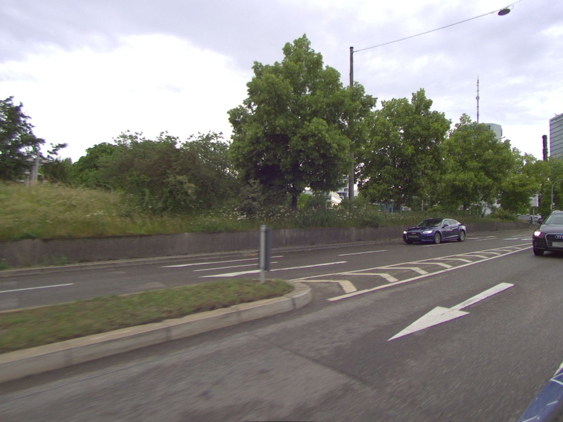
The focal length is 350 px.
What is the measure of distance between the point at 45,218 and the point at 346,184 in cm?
1381

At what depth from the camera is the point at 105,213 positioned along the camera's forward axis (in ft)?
42.9

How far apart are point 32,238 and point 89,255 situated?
65.8 inches

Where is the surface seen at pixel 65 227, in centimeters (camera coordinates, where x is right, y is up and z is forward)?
(-735, -53, 1189)

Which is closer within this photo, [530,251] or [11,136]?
[530,251]

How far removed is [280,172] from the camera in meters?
19.0

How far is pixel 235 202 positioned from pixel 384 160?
12.6 m

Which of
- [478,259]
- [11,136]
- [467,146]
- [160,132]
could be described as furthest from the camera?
[11,136]

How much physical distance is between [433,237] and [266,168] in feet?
31.7

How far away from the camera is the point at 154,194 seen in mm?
17108

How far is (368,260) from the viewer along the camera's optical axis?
450 inches

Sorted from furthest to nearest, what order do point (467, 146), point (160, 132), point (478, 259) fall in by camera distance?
point (467, 146) → point (160, 132) → point (478, 259)

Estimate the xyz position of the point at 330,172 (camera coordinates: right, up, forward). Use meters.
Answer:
(2.89, 2.18, 20.47)

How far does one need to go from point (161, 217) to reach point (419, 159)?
1796cm

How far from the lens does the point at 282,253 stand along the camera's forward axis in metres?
14.9

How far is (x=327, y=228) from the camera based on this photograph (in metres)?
18.8

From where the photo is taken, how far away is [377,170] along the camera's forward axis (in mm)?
24943

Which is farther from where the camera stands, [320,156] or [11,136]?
[11,136]

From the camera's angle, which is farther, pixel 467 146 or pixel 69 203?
pixel 467 146

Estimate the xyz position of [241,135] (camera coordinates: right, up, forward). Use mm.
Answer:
(-2161, 3881, 18629)

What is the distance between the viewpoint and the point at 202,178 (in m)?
16.4

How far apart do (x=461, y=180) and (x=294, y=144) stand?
59.0 feet

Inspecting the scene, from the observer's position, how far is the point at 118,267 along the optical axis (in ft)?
37.2
